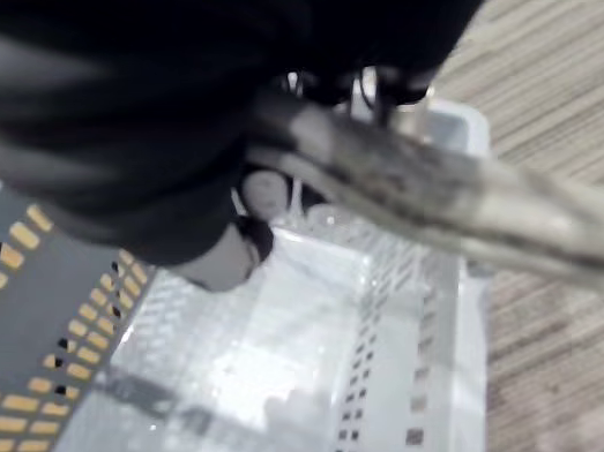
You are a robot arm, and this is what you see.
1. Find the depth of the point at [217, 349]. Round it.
32 cm
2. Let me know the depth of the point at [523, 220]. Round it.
7 cm
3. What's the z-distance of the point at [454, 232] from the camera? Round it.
8 cm
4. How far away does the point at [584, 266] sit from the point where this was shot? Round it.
7 cm
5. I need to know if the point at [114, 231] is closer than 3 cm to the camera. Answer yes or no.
no
